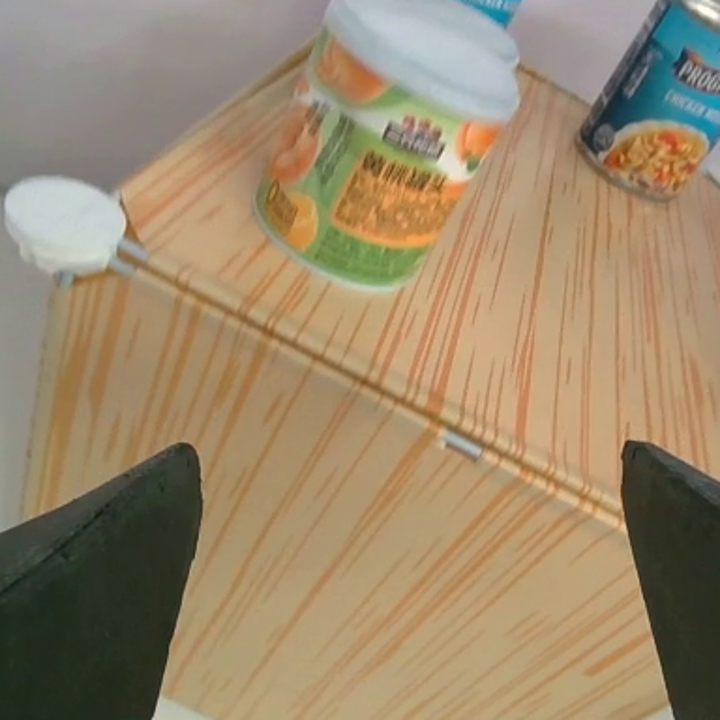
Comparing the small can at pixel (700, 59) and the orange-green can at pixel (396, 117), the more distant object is the small can.
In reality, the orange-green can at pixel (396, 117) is 68 millimeters wide.
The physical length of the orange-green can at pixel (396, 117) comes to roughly 100 millimeters.
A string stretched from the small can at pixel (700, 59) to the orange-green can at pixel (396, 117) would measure 277 millimeters.
